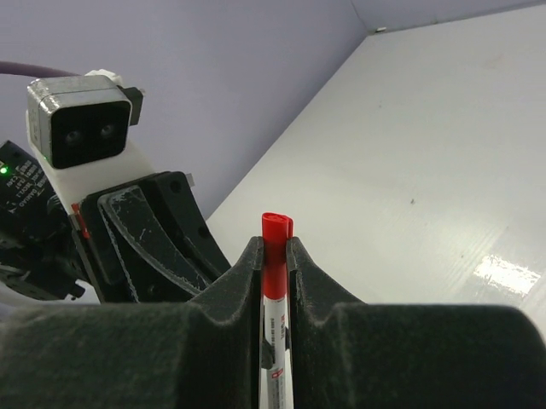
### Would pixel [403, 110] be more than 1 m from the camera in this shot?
no

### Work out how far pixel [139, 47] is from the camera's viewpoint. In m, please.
roughly 0.624 m

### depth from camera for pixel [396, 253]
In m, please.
roughly 0.391 m

